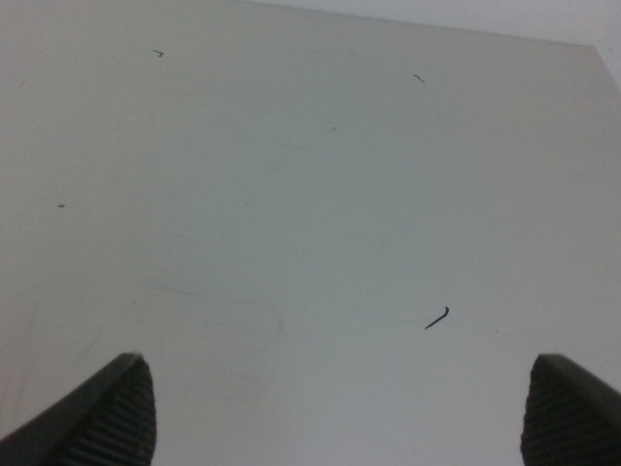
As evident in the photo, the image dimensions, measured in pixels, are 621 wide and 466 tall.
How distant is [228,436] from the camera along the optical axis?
0.805ft

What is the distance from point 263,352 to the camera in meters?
0.278

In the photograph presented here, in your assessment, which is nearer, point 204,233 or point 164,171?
point 204,233

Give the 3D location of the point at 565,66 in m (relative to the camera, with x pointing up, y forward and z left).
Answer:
(0.149, 0.552, -0.228)

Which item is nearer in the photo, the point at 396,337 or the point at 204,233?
the point at 396,337

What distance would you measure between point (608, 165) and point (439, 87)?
141mm

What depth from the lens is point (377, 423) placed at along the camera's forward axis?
0.255m

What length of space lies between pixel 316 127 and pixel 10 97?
0.683ft

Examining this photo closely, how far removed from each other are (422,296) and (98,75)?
0.297m

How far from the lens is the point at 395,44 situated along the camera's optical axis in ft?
1.821

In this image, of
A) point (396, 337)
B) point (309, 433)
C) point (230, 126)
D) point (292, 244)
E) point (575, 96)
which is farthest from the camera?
point (575, 96)

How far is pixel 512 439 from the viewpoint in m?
0.255

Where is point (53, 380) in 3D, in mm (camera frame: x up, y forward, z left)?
(-61, 258, 107)

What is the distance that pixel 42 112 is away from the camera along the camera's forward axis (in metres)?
0.410

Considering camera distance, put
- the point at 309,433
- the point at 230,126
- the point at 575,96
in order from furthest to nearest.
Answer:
1. the point at 575,96
2. the point at 230,126
3. the point at 309,433

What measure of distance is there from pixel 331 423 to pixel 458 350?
0.073 metres

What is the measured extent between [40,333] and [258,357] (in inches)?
3.84

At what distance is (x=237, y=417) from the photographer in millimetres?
252

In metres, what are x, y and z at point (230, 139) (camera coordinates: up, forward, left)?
(0.062, 0.409, 0.053)

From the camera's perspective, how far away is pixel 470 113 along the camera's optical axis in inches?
18.38

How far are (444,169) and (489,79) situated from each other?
0.152m

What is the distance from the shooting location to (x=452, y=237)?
0.352m

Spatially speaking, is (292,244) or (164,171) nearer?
(292,244)
